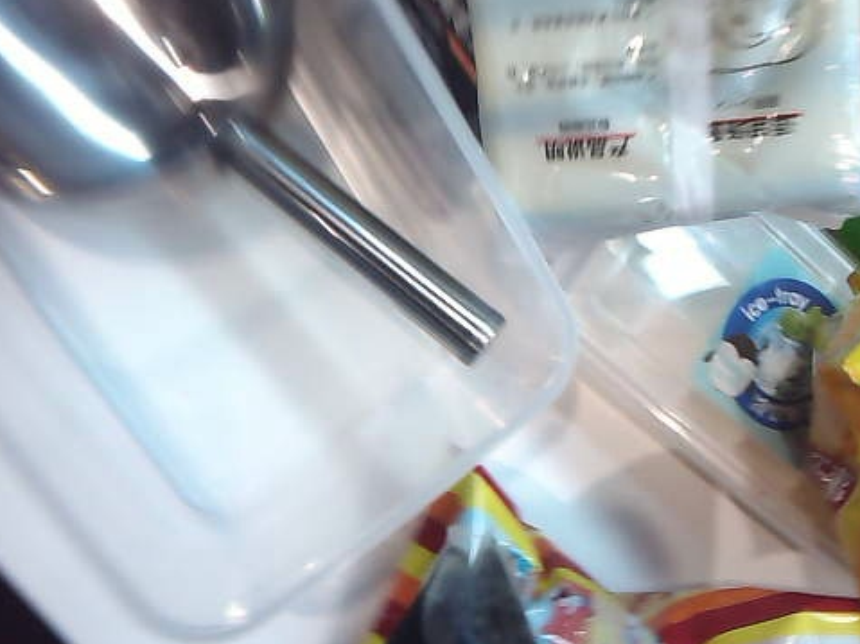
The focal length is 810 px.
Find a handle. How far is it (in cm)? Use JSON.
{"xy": [399, 273], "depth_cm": 24.9}
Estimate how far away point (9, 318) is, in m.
0.279
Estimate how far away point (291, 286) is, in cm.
30.9
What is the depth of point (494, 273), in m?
0.332
